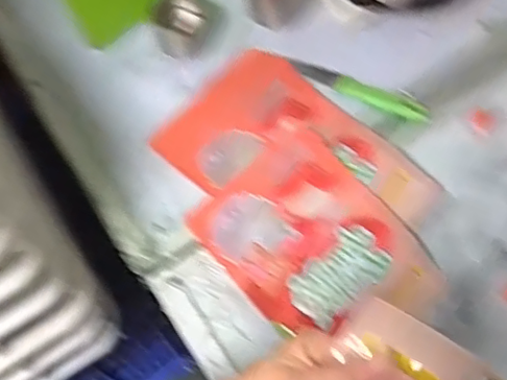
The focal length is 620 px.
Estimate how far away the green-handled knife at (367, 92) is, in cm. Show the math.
Edges: (295, 68), (428, 112)
Physical size parallel to the image plane ≈ 15.1 cm
Size in pixels = √((428 − 295)² + (112 − 68)²) = 140 px
Distance from the camera = focal length × physical size / size in pixels = 620 × 15.1 / 140 = 66.9 cm
